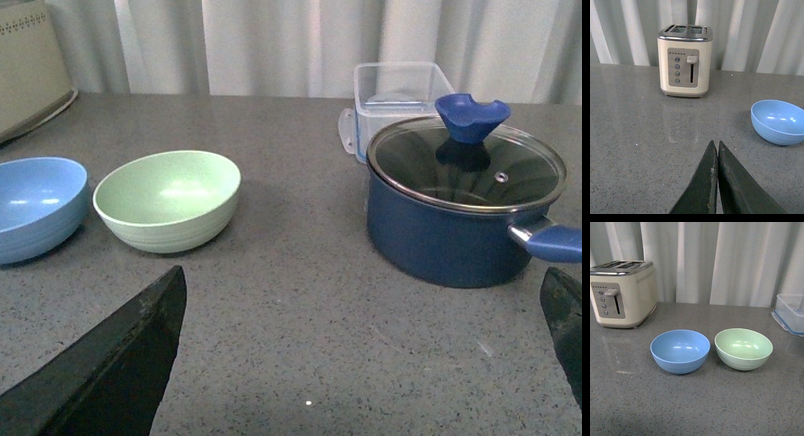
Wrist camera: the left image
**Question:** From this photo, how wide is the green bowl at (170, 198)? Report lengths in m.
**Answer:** Looks like 0.126 m.

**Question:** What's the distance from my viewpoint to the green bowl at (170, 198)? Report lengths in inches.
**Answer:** Estimated at 18.2 in.

